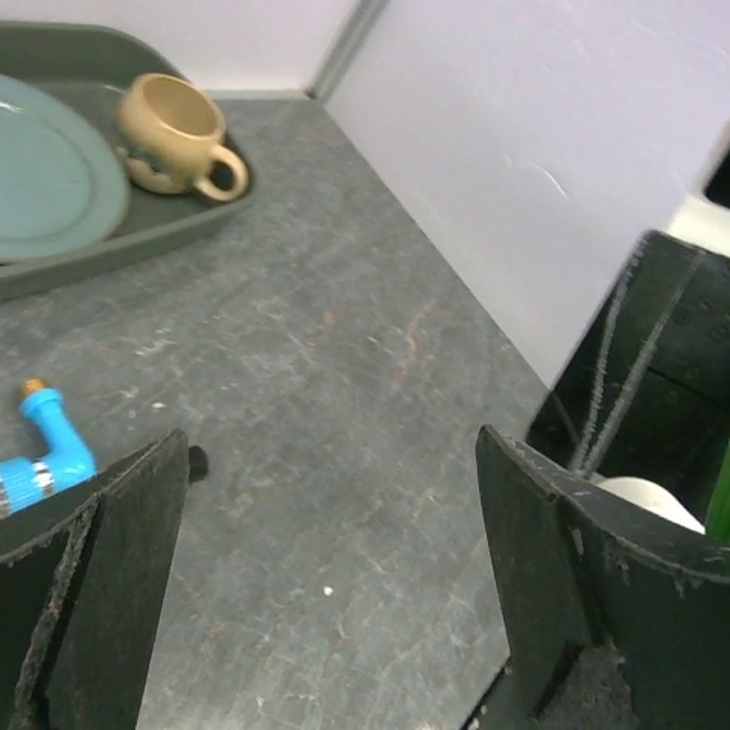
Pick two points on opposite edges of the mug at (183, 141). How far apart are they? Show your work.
Physical size ≈ 10.9 cm
Edges: (177, 192), (191, 84)
Apparent size = √((191 - 177)² + (192 - 84)²) = 109 px
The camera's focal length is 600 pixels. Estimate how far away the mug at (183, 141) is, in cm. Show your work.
Depth = focal length × physical size / apparent size = 600 × 10.9 / 109 = 60.0 cm
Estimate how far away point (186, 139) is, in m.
0.54
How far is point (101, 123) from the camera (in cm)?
61.1
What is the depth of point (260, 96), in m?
0.82
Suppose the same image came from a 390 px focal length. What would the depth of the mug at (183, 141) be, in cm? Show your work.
Depth = focal length × physical size / apparent size = 390 × 10.9 / 109 = 39.0 cm
